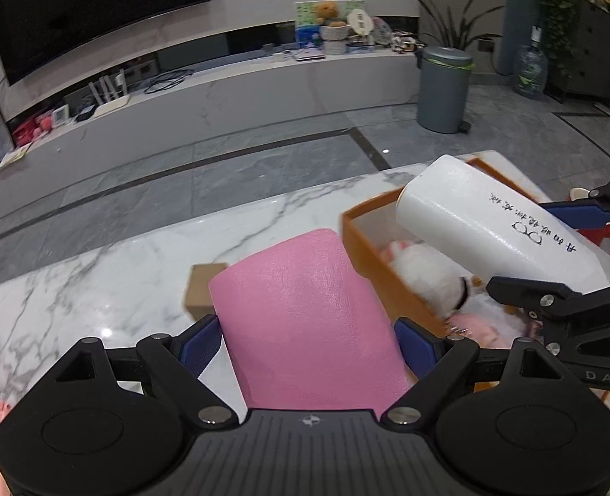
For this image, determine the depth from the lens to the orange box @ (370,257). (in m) 0.246 m.
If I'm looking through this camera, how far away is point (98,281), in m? 0.384 m.
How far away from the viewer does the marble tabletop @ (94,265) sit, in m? 0.404 m.
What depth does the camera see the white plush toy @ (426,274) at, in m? 0.281 m.
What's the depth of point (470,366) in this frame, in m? 0.078 m.
